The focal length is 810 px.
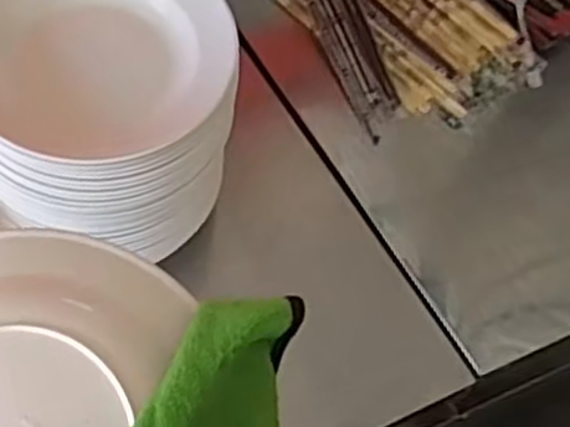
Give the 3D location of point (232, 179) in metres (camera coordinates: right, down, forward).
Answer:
(-0.059, -0.037, 0.862)

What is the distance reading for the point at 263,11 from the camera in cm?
92.3

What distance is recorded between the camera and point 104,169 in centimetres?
60.1

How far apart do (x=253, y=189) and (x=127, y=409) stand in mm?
511

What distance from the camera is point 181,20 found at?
0.644 metres

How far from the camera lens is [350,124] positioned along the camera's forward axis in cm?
85.0

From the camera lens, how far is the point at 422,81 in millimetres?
877

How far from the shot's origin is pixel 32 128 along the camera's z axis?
0.585 m

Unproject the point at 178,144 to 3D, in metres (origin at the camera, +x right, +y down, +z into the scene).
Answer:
(-0.083, -0.052, 0.608)

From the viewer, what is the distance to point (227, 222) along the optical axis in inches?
34.01

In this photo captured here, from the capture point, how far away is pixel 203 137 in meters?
0.621

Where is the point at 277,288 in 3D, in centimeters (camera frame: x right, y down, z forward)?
(-1.4, 7.6, 84.9)

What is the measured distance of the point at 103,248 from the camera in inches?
16.00

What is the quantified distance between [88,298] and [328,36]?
1.892 ft
